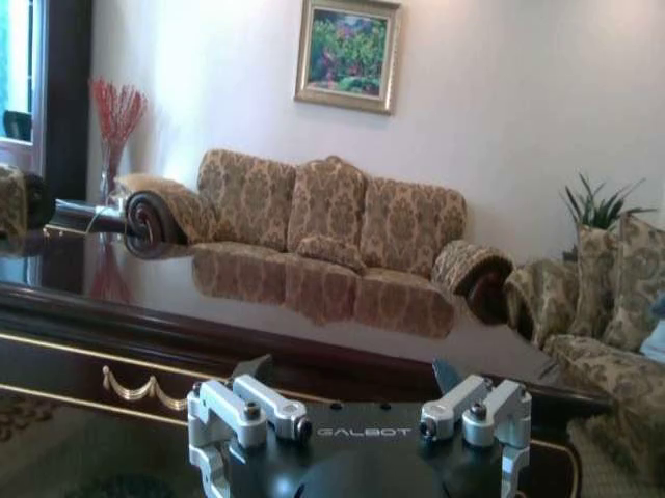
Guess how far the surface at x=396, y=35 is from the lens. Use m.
It's about 2.73 meters away.

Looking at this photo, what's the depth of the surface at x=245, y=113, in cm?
About 287 centimeters.

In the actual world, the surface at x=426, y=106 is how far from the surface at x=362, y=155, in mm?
Estimated: 602 millimeters.

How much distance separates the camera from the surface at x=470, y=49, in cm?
272 centimeters, roughly.

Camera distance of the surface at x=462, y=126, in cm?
276 centimeters.

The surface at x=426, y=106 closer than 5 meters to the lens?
yes

